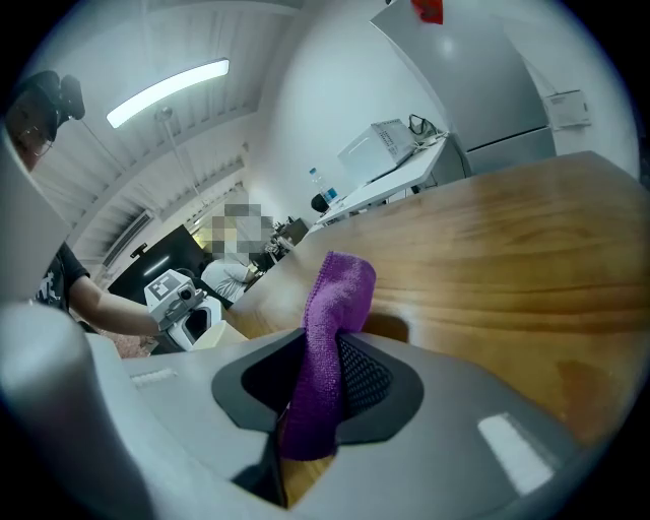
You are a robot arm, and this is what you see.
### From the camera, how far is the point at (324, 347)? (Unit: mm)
Roughly 90 millimeters.

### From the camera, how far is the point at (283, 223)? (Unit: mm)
Roughly 3960 millimeters.

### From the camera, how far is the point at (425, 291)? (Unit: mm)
Roughly 138 millimeters.

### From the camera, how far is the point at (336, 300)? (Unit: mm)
Roughly 107 millimeters.

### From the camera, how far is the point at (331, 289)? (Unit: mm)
Roughly 112 millimeters.

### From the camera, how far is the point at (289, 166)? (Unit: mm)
Roughly 2446 millimeters.

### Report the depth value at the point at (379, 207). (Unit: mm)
Depth: 435 millimeters.

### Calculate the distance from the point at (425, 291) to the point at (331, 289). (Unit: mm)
Estimated: 103 millimeters.

